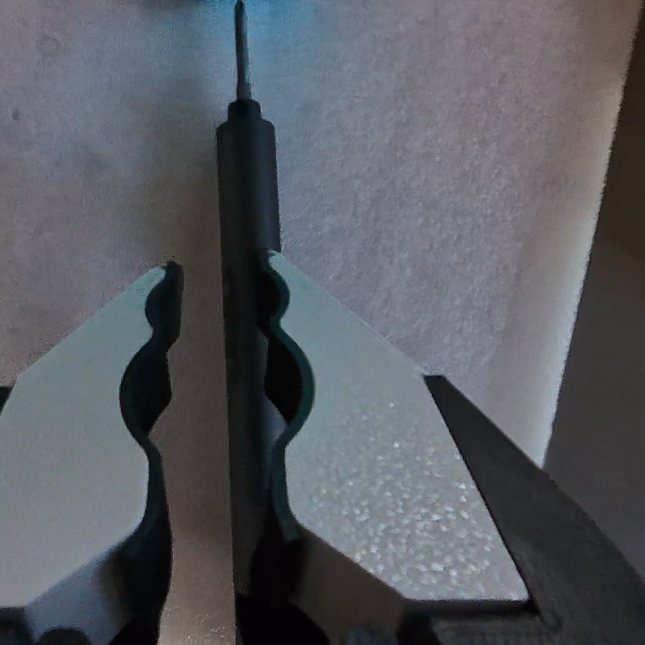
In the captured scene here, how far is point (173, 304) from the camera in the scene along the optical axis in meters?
0.125

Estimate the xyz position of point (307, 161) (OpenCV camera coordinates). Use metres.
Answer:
(-0.006, -0.047, 0.176)

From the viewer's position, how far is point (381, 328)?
6.84 inches

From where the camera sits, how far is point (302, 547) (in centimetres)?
7.1

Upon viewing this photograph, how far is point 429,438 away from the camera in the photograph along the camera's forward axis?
0.089m

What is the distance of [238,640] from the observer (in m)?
0.149

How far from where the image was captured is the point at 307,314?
0.112m

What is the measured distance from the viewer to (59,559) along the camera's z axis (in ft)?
0.211

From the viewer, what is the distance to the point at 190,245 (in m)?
0.168

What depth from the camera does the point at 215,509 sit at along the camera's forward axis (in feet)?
0.529
